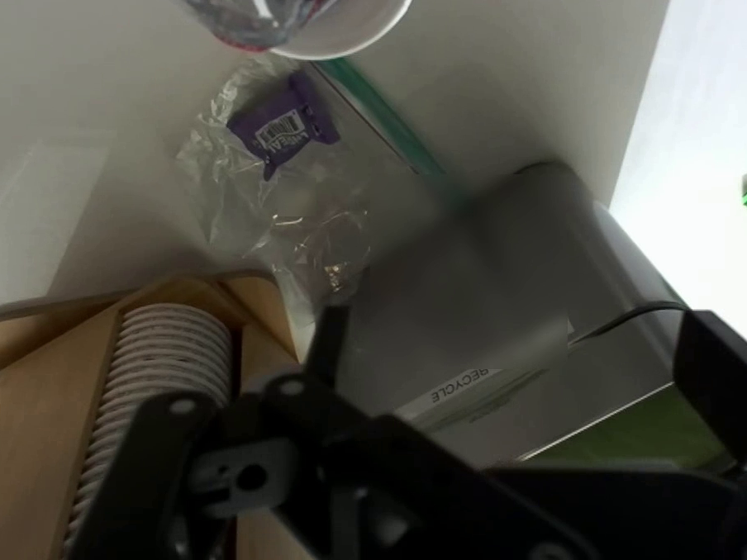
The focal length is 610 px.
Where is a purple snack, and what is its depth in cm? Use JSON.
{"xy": [289, 123], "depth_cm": 37.4}
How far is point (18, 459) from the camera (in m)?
0.354
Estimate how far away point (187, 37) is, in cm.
35.6
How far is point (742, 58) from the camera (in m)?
0.433
